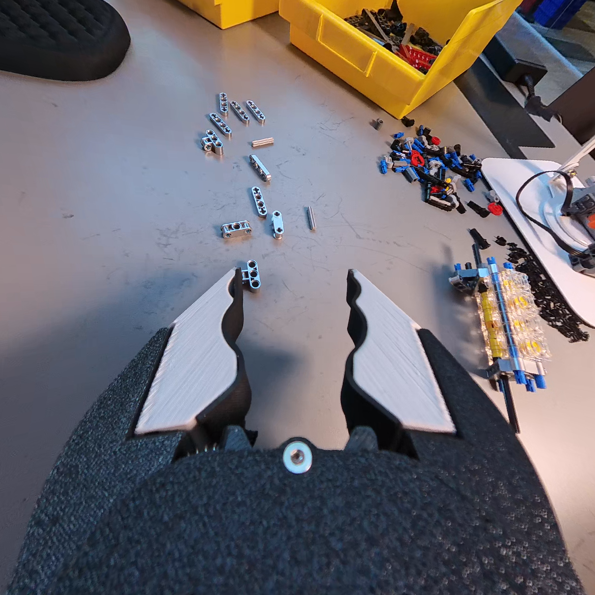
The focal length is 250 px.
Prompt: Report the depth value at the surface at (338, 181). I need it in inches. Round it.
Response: 10

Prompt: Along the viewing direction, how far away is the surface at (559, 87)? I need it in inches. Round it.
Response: 95

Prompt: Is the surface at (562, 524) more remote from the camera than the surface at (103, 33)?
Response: no

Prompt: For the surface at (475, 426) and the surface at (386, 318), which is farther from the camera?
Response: surface at (386, 318)

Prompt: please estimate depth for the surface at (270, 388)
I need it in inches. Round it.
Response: 6

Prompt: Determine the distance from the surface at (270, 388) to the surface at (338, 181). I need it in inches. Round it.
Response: 8

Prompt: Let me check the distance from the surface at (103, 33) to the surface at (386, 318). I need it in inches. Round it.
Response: 14

